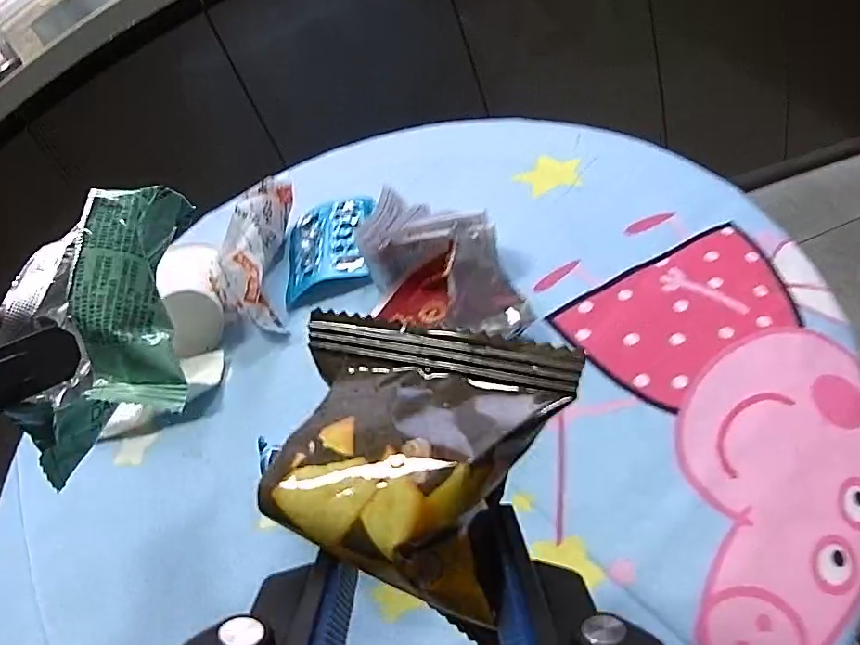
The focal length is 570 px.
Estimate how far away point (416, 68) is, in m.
0.785
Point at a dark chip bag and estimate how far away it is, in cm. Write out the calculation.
Position in the image: (425, 418)
Endpoints: (375, 577), (451, 331)
Size in pixels = sqrt((451 - 375)^2 + (577 - 331)^2) = 257 px
Real size: about 4.6 cm
Depth = focal length * real size / size in pixels = 570 * 4.6 / 257 = 10.2 cm
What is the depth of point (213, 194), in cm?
85.4
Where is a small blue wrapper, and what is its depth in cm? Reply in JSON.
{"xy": [322, 241], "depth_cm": 37.7}
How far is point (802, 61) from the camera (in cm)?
86.4
